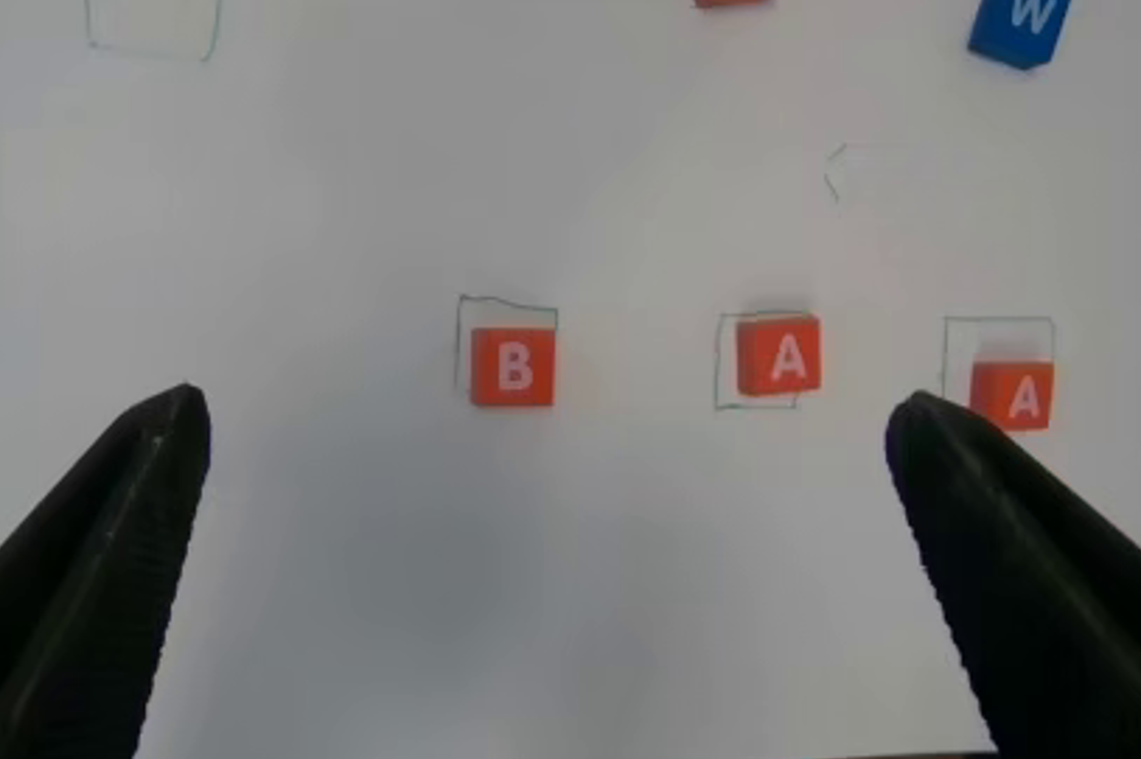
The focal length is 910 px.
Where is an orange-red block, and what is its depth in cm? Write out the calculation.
Location: (1013, 385)
Edge pixels: (971, 396), (1052, 396)
Apparent size = 1052 - 971 = 81 px
True size ≈ 3.5 cm
Depth = focal length · true size / apparent size = 910 · 3.5 / 81 = 39.3 cm
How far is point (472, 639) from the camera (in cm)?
37.0
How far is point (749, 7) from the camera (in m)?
0.351
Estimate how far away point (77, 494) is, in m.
0.097
